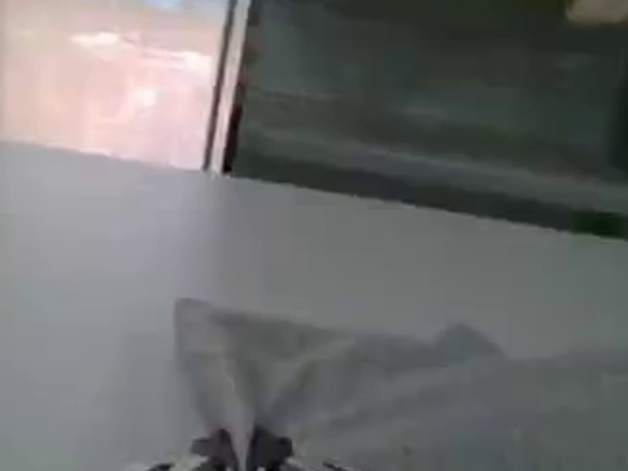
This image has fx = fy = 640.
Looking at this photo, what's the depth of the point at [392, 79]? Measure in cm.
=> about 149.6 cm
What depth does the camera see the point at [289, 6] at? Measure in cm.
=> about 140.2 cm
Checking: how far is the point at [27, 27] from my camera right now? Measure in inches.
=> about 60.5 in
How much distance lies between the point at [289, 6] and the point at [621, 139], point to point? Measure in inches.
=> about 32.4 in
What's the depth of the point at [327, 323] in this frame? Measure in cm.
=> about 35.0 cm
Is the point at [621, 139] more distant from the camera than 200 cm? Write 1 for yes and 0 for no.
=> 0
